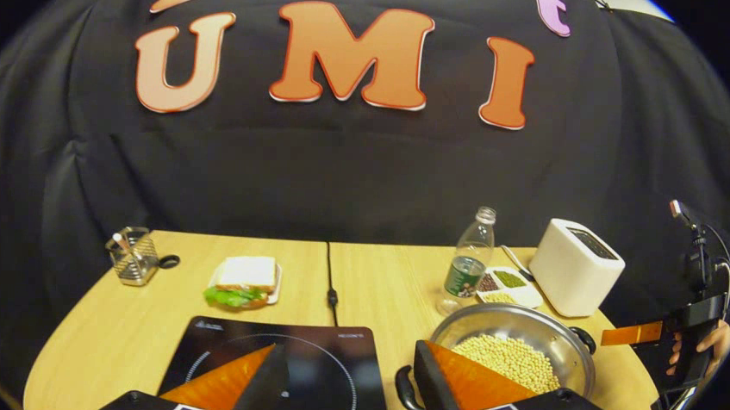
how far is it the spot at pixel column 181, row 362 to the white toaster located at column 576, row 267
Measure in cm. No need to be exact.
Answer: around 73 cm
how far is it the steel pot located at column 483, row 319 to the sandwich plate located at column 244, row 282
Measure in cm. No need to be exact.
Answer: around 42 cm
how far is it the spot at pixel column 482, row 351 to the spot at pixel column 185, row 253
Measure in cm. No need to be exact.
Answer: around 67 cm
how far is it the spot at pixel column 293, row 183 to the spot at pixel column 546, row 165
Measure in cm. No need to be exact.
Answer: around 72 cm
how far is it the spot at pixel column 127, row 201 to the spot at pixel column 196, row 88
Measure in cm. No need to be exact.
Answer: around 48 cm
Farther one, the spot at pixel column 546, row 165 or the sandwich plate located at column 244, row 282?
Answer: the spot at pixel column 546, row 165
